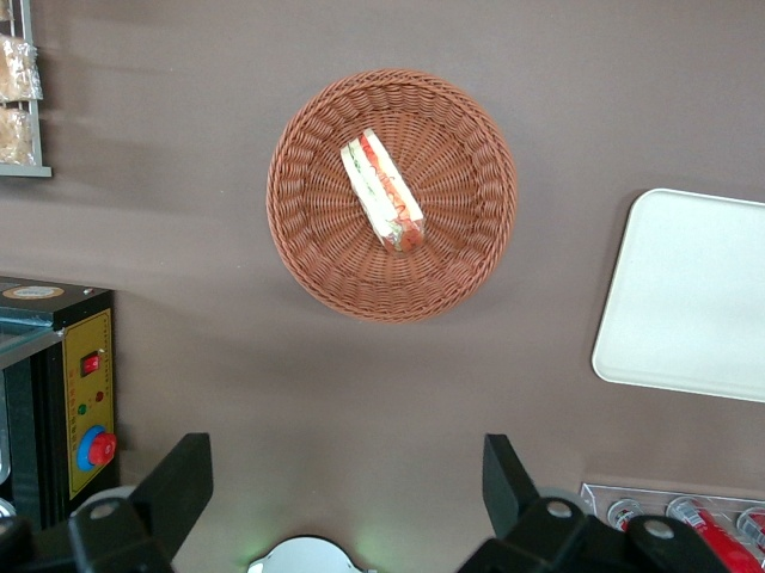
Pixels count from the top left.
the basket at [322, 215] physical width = 292 millimetres
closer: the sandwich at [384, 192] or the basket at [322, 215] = The sandwich
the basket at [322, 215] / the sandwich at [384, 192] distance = 126 millimetres
